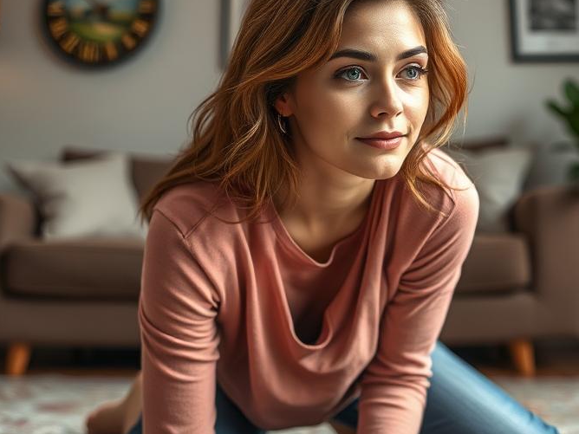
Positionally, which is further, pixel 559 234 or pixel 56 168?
pixel 56 168

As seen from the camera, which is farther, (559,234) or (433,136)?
(559,234)

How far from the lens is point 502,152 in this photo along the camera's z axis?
10.4 feet

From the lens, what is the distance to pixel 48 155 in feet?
12.1

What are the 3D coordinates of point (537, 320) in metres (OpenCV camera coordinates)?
(0.85, 0.35, 2.57)

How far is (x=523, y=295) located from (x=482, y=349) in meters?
0.63

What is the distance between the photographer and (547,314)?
8.42ft

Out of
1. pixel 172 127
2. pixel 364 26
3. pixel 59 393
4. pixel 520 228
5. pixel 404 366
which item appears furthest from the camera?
pixel 172 127

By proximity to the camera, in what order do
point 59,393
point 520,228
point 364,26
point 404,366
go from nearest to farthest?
point 364,26 < point 404,366 < point 59,393 < point 520,228

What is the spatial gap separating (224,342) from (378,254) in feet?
0.88

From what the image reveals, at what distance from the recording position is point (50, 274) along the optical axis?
257 centimetres

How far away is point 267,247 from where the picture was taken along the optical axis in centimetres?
108

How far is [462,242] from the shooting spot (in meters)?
1.13

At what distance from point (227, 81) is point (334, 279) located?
0.34m

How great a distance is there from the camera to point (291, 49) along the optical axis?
3.20ft

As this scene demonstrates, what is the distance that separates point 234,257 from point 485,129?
2737 millimetres

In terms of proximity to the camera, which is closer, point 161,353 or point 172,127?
point 161,353

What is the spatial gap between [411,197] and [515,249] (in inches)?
61.4

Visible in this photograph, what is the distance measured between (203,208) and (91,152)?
2523 mm

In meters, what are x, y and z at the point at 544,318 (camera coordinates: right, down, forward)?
(0.88, 0.35, 2.57)

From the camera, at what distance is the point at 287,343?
1106 mm

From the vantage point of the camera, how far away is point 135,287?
2596 mm

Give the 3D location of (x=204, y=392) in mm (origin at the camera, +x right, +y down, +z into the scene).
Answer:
(-117, 241, 1050)
